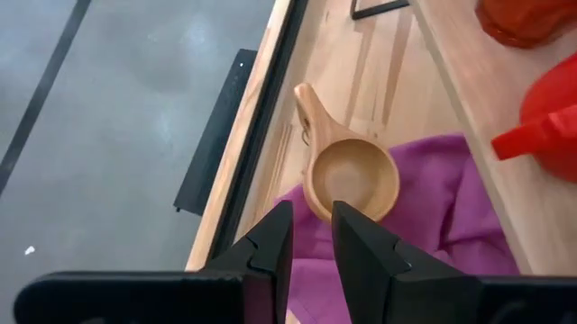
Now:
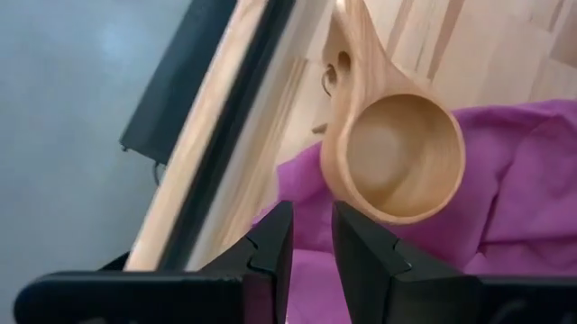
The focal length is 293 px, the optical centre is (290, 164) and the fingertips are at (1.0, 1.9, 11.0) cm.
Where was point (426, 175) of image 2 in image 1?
[383, 193]
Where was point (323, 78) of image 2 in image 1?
[302, 135]
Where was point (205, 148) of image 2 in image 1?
[228, 192]
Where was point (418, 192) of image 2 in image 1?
[380, 204]
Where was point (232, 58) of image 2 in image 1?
[242, 131]
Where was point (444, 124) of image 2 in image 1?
[382, 156]
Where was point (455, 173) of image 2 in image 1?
[394, 189]
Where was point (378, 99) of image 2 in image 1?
[328, 145]
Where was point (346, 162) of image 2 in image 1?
[313, 189]
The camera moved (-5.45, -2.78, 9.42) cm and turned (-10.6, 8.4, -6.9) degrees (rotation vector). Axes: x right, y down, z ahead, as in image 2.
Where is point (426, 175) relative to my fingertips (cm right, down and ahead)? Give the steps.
Same point in image 1: (383, 193)
Lens distortion: small
Corrected for the turn = (383, 193) rotated by (10.6, -8.4, 6.9) degrees = (336, 147)
Disparity in x = 336 - 426 = -90 px
Pixels from centre = 336 - 290 = 46 px
Depth = (focal length · move right - pixels from centre · move ahead) / disparity = (293 · (-5.45) - 46 · 9.42) / (-90) = (-1596.85 - 433.32) / (-90) = -2030.17 / (-90) = 22.6 cm
Right of the camera = (x - centre x) · depth / focal length = (426 - 290) · 22.6 / 293 = 10.5 cm
Down from the camera = (y - centre y) · depth / focal length = (175 - 164) · 22.6 / 293 = 0.8 cm
From the fingertips = (right, down, depth) - fingertips = (10.5, 0.8, 22.6) - (1.0, 1.9, 11.0) = (9.5, -1.1, 11.6) cm
Between the fingers? no
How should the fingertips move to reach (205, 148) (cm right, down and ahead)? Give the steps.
Same point in image 1: (228, 192)
Lens distortion: small
Corrected for the turn = (228, 192) rotated by (10.6, -8.4, 6.9) degrees = (181, 127)
Disparity in x = 181 - 205 = -24 px
Pixels from centre = 181 - 290 = -109 px
Depth = (focal length · move right - pixels from centre · move ahead) / disparity = (293 · (-5.45) - (-109) · 9.42) / (-24) = (-1596.85 - (-1026.78)) / (-24) = -570.07 / (-24) = 23.8 cm
Right of the camera = (x - centre x) · depth / focal length = (205 - 290) · 23.8 / 293 = -6.9 cm
Down from the camera = (y - centre y) · depth / focal length = (148 - 164) · 23.8 / 293 = -1.3 cm
From the fingertips = (right, down, depth) - fingertips = (-6.9, -1.3, 23.8) - (1.0, 1.9, 11.0) = (-7.9, -3.2, 12.8) cm
Between the fingers? no
